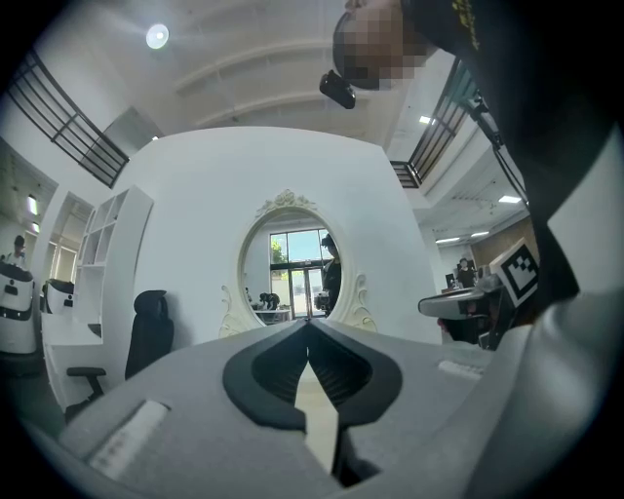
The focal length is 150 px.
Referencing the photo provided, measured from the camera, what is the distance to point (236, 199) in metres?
0.795

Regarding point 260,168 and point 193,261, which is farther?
point 260,168

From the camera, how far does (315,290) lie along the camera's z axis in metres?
0.619

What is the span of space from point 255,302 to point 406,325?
0.679m

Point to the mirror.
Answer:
[302, 262]

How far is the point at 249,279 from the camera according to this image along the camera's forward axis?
657 mm

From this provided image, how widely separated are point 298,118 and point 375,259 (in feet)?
16.458

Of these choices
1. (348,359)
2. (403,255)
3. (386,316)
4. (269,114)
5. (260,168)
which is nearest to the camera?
(348,359)

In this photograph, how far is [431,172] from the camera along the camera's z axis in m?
2.272

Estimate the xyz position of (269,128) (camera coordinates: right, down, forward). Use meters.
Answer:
(-0.350, -1.044, 1.047)

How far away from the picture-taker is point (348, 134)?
4.057m

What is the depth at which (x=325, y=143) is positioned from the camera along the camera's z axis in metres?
0.912

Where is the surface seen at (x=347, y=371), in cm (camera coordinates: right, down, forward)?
(2.0, 6.7, 6.4)

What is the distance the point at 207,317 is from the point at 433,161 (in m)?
4.185

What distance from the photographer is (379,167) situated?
81.7 cm

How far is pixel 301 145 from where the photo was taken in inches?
36.09

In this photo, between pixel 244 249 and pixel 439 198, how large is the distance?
3424 mm

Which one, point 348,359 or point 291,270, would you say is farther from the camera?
point 291,270
